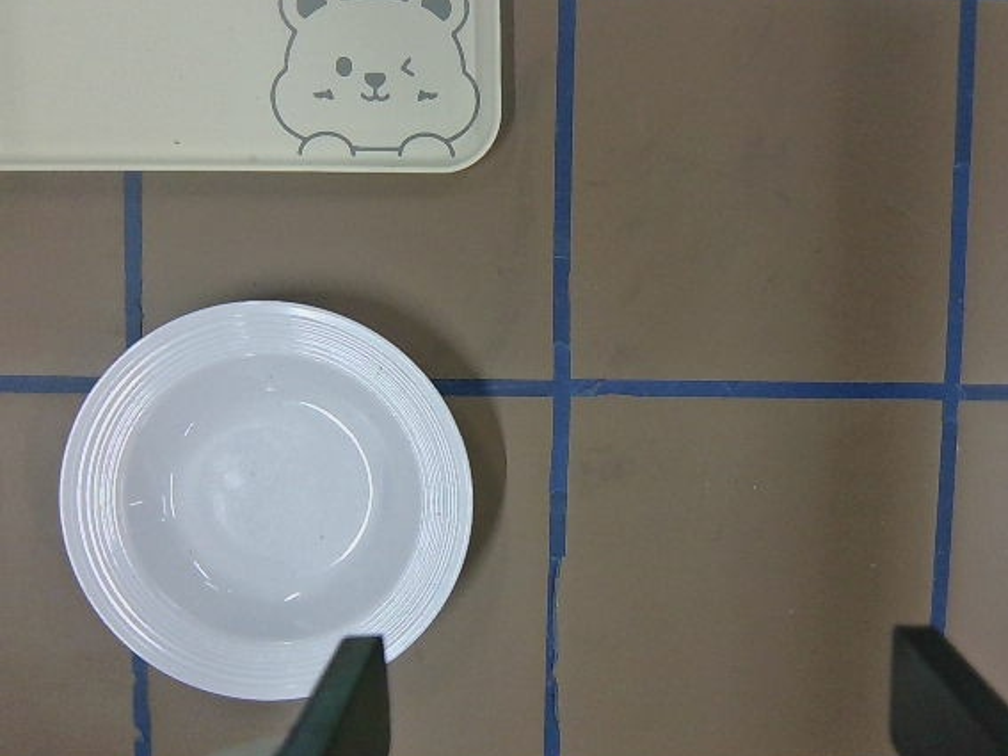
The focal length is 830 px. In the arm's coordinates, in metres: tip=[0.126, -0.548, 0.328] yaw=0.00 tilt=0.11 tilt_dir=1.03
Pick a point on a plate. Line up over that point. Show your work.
Plate: at (267, 497)
Spot straight below the gripper: (562, 440)
Offset right in the picture: about -0.173 m
Offset up in the picture: about -0.028 m
Picture right, in the arm's axes = (cos(yaw), sin(yaw)) = (cos(0.00), sin(0.00)) = (1.000, 0.000)
Picture up, in the arm's axes = (-sin(yaw), cos(yaw)) = (0.000, 1.000)
Move = offset right * picture right + offset up * picture up = -0.173 * (1.000, 0.000) + (-0.028) * (0.000, 1.000) = (-0.173, -0.028) m
New position = tip + move = (0.126, -0.548) + (-0.173, -0.028) = (-0.047, -0.576) m
Length of the move = sqrt((-0.173)^2 + (-0.028)^2) = 0.175 m
Already lined up (within 0.02 m)? 0.175 >= 0.02, so no
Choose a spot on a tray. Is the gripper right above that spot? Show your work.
Tray: at (203, 47)
Spot straight below the gripper: (562, 440)
Offset right in the picture: about -0.197 m
Offset up in the picture: about 0.228 m
Picture right, in the arm's axes = (cos(yaw), sin(yaw)) = (cos(0.00), sin(0.00)) = (1.000, 0.000)
Picture up, in the arm's axes = (-sin(yaw), cos(yaw)) = (0.000, 1.000)
Move = offset right * picture right + offset up * picture up = -0.197 * (1.000, 0.000) + 0.228 * (0.000, 1.000) = (-0.197, 0.228) m
New position = tip + move = (0.126, -0.548) + (-0.197, 0.228) = (-0.071, -0.320) m
Length of the move = sqrt((-0.197)^2 + 0.228^2) = 0.301 m
Lined up (within 0.02 m)? 0.301 >= 0.02, so no
